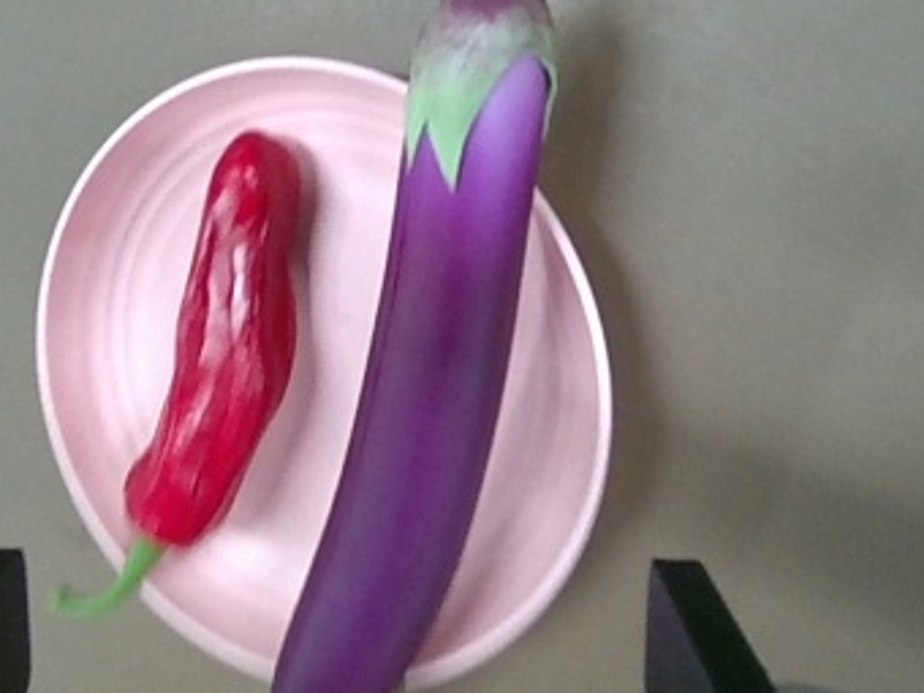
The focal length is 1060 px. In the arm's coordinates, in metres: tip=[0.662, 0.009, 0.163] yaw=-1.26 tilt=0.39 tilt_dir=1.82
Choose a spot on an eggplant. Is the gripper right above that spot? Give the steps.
Eggplant: at (425, 376)
Where the gripper would land: (570, 402)
Error right in the picture ~ -0.025 m
Error up in the picture ~ 0.016 m
Picture right, in the arm's axes = (cos(yaw), sin(yaw)) = (cos(-1.26), sin(-1.26)) = (0.306, -0.952)
Picture up, in the arm's axes = (-sin(yaw), cos(yaw)) = (0.952, 0.306)
Move = error right * picture right + error up * picture up = -0.025 * (0.306, -0.952) + 0.016 * (0.952, 0.306) = (0.008, 0.029) m
Target = tip + move = (0.662, 0.009) + (0.008, 0.029) = (0.670, 0.038) m
Length of the move = sqrt(0.008**2 + 0.029**2) = 0.030 m
Lined up (within 0.02 m)? 0.030 >= 0.02, so no
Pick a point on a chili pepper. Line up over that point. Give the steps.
Chili pepper: at (213, 346)
Where the gripper would land: (570, 402)
Error right in the picture ~ -0.107 m
Error up in the picture ~ 0.014 m
Picture right, in the arm's axes = (cos(yaw), sin(yaw)) = (cos(-1.26), sin(-1.26)) = (0.306, -0.952)
Picture up, in the arm's axes = (-sin(yaw), cos(yaw)) = (0.952, 0.306)
Move = error right * picture right + error up * picture up = -0.107 * (0.306, -0.952) + 0.014 * (0.952, 0.306) = (-0.019, 0.106) m
Target = tip + move = (0.662, 0.009) + (-0.019, 0.106) = (0.643, 0.115) m
Length of the move = sqrt((-0.019)**2 + 0.106**2) = 0.108 m
Lined up before moving (within 0.02 m)? 0.108 >= 0.02, so no
